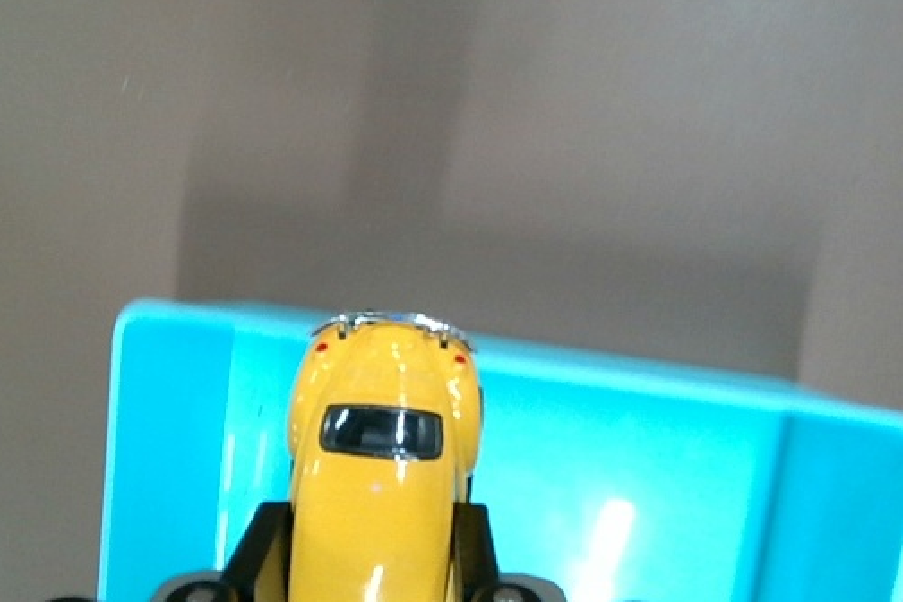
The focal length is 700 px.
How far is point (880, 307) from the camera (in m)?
0.34
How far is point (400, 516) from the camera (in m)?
0.15
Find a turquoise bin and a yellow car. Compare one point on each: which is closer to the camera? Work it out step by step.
Turquoise bin: at (749, 506), depth ≈ 35.6 cm
Yellow car: at (387, 393), depth ≈ 15.4 cm
Depths: 15.4 < 35.6
Closer to the camera: yellow car
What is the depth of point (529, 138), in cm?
35.4
